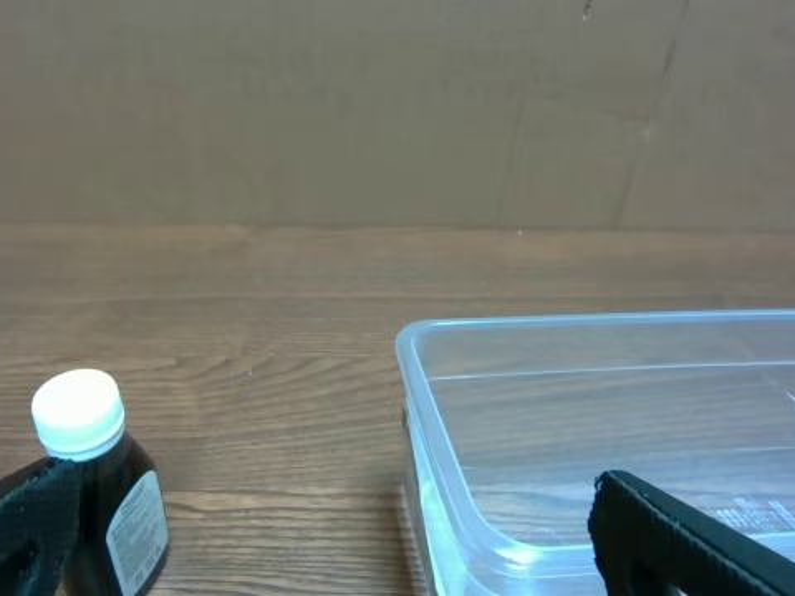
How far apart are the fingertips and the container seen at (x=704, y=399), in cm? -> 30cm from the fingertips.
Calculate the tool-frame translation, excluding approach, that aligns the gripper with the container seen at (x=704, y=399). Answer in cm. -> Move the gripper 21cm to the right and 11cm down.
